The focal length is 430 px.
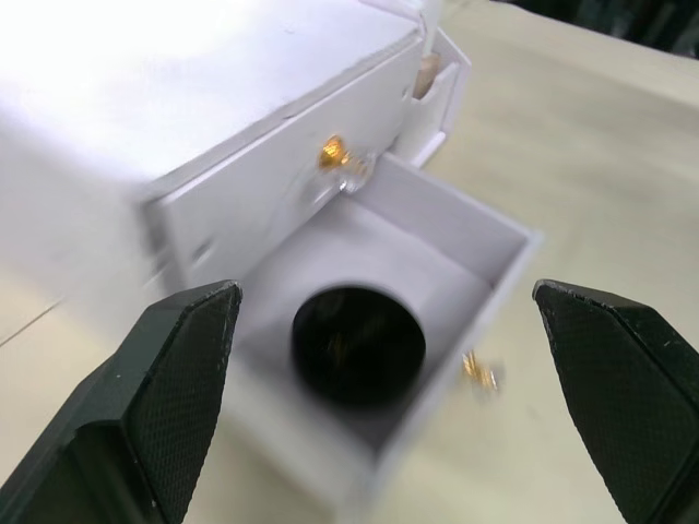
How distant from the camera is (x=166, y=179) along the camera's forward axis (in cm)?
11.4

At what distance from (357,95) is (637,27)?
3.438 ft

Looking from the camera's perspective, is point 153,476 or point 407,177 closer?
point 153,476

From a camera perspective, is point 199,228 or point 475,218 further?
point 475,218

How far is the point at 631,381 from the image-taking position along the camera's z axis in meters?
0.07

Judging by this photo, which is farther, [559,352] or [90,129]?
[90,129]

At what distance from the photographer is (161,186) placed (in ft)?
0.37

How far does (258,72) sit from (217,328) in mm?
115

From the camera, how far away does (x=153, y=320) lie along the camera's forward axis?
73 mm

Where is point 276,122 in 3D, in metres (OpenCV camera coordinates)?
(-0.024, -0.045, 0.141)

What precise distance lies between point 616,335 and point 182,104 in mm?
140

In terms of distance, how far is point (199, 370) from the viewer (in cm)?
7.6

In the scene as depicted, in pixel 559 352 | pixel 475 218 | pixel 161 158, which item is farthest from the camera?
pixel 475 218

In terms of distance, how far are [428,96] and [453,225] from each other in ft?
0.34

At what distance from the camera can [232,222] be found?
141 mm

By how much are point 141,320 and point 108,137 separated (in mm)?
77

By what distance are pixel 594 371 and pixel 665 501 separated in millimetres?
23

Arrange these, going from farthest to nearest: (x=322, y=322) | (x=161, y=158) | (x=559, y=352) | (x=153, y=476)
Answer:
(x=322, y=322) > (x=161, y=158) > (x=559, y=352) > (x=153, y=476)

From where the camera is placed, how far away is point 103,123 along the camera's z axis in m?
0.13

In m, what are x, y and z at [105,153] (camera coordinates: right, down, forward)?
(-0.069, -0.030, 0.119)

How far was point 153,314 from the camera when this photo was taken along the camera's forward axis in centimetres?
7.5

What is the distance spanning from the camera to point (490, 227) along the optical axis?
0.763ft

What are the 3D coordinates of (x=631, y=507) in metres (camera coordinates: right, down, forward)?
(0.046, 0.040, 0.068)
